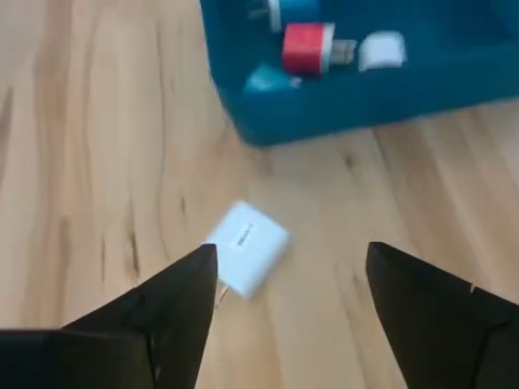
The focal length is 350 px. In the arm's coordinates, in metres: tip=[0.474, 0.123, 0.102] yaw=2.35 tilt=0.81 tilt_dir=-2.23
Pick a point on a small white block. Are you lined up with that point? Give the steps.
Small white block: pixel (245, 247)
Where the gripper would land, going straight down: (308, 311)
Gap right in the picture ≈ -0.034 m
Gap up in the picture ≈ 0.032 m
Picture right, in the arm's axes = (cos(yaw), sin(yaw)) = (cos(2.35), sin(2.35)) = (-0.703, 0.711)
Picture up, in the arm's axes = (-sin(yaw), cos(yaw)) = (-0.711, -0.703)
Move = gap right × picture right + gap up × picture up = -0.034 × (-0.703, 0.711) + 0.032 × (-0.711, -0.703) = (0.001, -0.047) m
New position = tip + move = (0.474, 0.123) + (0.001, -0.047) = (0.475, 0.076) m
Distance to move = √(0.001² + (-0.047)²) = 0.047 m
Lined up (within 0.02 m)? 0.047 ≥ 0.02, so no
